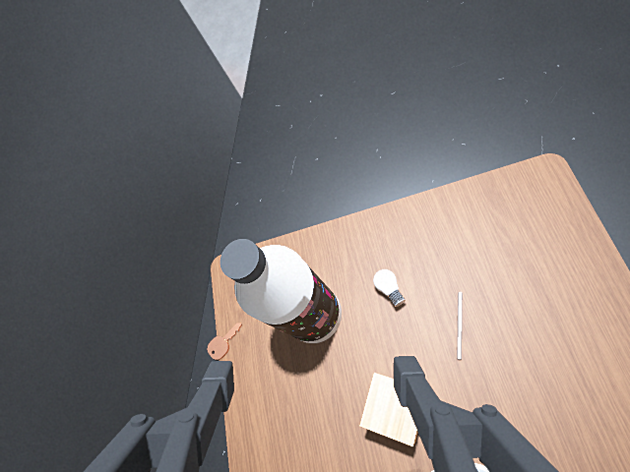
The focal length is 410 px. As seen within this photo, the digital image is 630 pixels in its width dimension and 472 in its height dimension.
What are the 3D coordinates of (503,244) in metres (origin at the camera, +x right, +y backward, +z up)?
(0.201, -0.432, -0.009)

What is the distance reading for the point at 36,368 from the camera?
1.903 feet

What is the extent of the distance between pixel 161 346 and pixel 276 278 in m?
0.642

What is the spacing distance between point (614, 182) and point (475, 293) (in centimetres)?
18.8

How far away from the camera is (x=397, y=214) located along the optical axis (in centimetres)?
47.8

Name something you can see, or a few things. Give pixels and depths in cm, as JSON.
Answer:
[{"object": "key", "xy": [221, 343], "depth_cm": 47.3}, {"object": "block", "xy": [388, 412], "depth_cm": 35.8}, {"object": "bulb", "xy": [389, 286], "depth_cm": 42.7}, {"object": "bottle", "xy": [282, 290], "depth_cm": 31.3}]

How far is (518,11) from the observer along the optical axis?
54.1 centimetres

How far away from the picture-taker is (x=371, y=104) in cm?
54.9

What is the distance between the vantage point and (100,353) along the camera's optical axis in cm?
69.1

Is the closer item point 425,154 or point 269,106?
point 425,154

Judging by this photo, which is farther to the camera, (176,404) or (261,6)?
(176,404)

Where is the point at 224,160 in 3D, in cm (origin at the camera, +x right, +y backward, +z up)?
(-24.9, -112.3, 20.8)

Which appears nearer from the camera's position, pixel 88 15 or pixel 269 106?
pixel 269 106

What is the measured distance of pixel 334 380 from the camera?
0.427 metres

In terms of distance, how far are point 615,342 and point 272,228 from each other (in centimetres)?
37.6

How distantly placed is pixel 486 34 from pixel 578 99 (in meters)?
0.151

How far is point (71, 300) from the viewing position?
0.638 metres

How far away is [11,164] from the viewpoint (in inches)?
21.73
